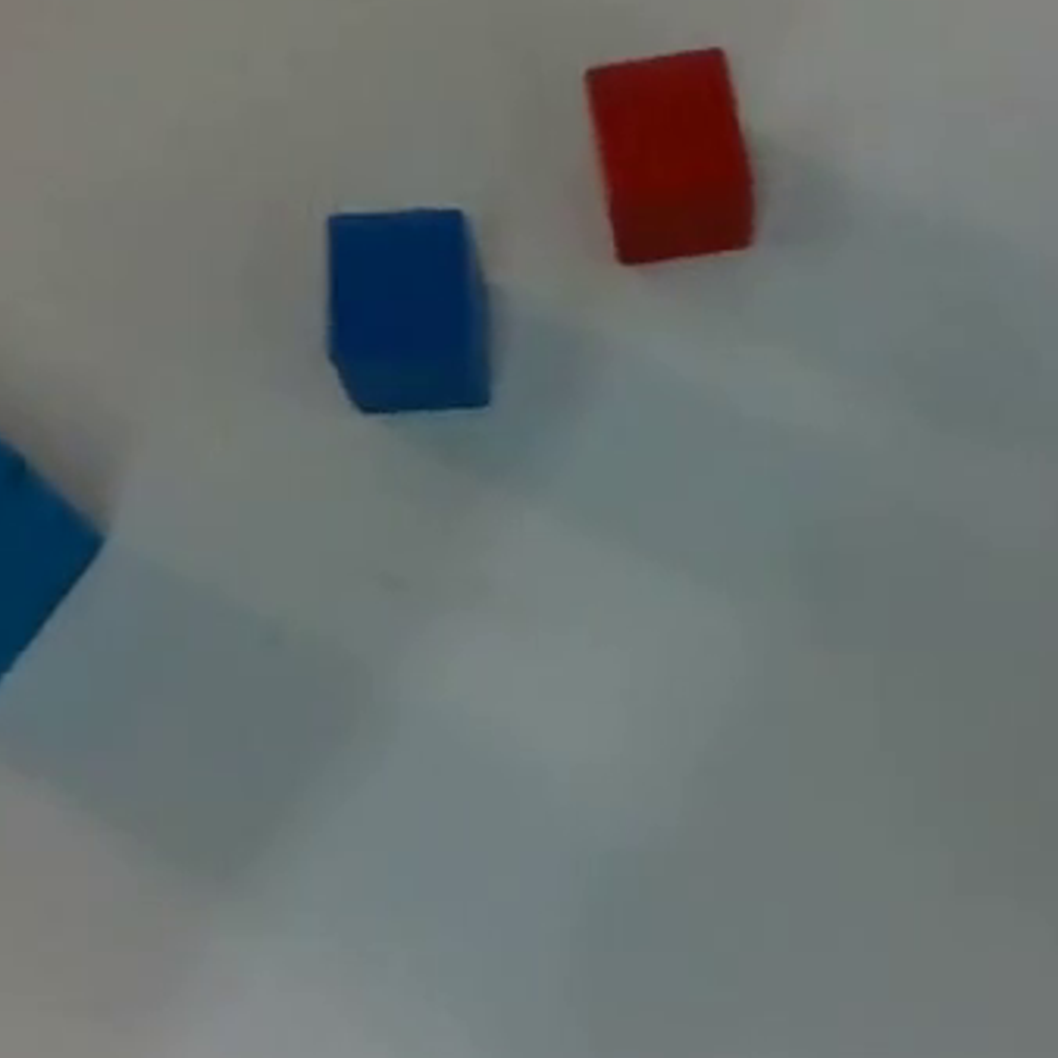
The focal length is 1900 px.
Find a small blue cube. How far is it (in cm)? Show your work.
Pixel: (411, 308)
Endpoints: (410, 211), (410, 411)
Span in pixels = 411 - 211 = 200 px
Actual span ≈ 4.0 cm
Distance = focal length * actual span / span in pixels = 1900 * 4.0 / 200 = 38.0 cm
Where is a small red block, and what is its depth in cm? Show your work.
Pixel: (668, 120)
Endpoints: (657, 56), (691, 254)
Span in pixels = sqrt((691 - 657)^2 + (254 - 56)^2) = 201 px
Actual span ≈ 3.9 cm
Distance = focal length * actual span / span in pixels = 1900 * 3.9 / 201 = 36.9 cm
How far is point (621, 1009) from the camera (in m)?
0.362
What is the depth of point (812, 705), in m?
0.376
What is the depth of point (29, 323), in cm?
40.8
